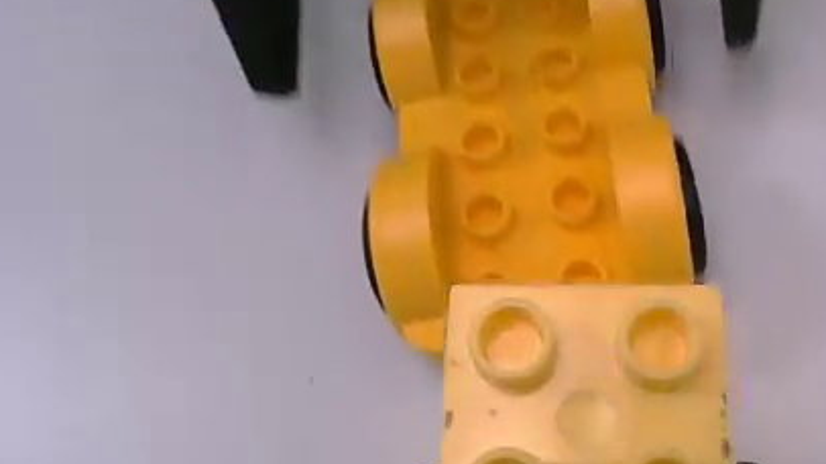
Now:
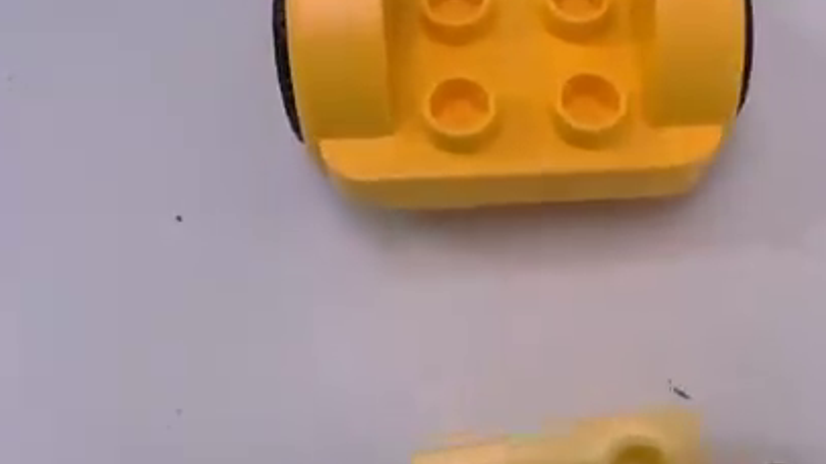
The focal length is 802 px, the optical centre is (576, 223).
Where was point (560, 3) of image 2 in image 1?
[559, 204]
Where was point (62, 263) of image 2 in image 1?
[231, 393]
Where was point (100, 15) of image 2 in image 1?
[255, 205]
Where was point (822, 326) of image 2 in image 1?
[780, 444]
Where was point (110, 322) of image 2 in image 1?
[262, 437]
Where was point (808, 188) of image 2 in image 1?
[775, 328]
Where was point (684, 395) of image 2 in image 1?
out of view
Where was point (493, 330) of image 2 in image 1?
hidden
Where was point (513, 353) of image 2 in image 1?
out of view
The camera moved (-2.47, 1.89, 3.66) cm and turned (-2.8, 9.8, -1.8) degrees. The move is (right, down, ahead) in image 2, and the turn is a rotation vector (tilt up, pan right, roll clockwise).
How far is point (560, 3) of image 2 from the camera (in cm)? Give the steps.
Same point in image 1: (559, 204)
Lens distortion: small
Without the rotation = (559, 204) rotated by (2.8, -9.8, 1.8) degrees = (421, 161)
Parallax in y = 161 - 3 = 158 px
Pixels from centre = 161 - 223 = -62 px
Depth = (focal length * move down - pixels from centre * move ahead) / parallax = (802 * 1.89 - (-62) * 3.66) / 158 = (1515.78 - (-226.92)) / 158 = 1742.7 / 158 = 11.0 cm
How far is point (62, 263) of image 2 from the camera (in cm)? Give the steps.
Same point in image 1: (231, 393)
Lens distortion: small
Without the rotation = (231, 393) rotated by (2.8, -9.8, 1.8) degrees = (53, 353)
Parallax in y = 353 - 263 = 90 px
Pixels from centre = 353 - 223 = 130 px
Depth = (focal length * move down - pixels from centre * move ahead) / parallax = (802 * 1.89 - 130 * 3.66) / 90 = (1515.78 - 475.8) / 90 = 1039.98 / 90 = 11.6 cm
